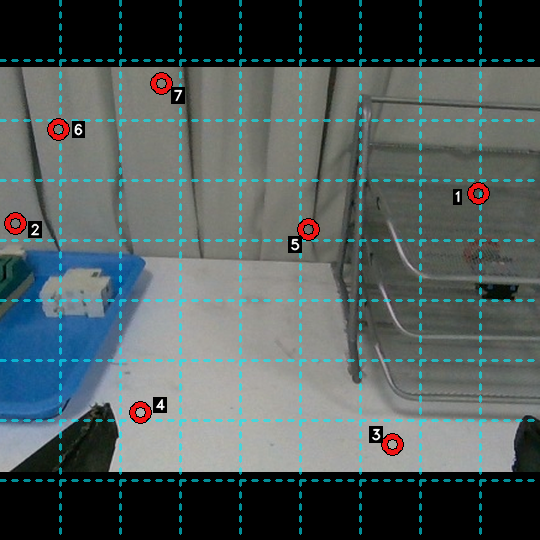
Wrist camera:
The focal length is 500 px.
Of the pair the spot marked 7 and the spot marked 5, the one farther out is the spot marked 5.
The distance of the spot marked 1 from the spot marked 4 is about five hundred twenty-eight millimetres.
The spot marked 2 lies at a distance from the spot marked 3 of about six hundred ten millimetres.
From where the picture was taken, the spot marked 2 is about seven hundred twenty-six millimetres away.
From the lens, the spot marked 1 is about six hundred ninety millimetres away.
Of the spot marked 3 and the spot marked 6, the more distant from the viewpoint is the spot marked 6.
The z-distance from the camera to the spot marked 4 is four hundred sixty-three millimetres.
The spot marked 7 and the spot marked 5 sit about two hundred seventy-five millimetres from each other.
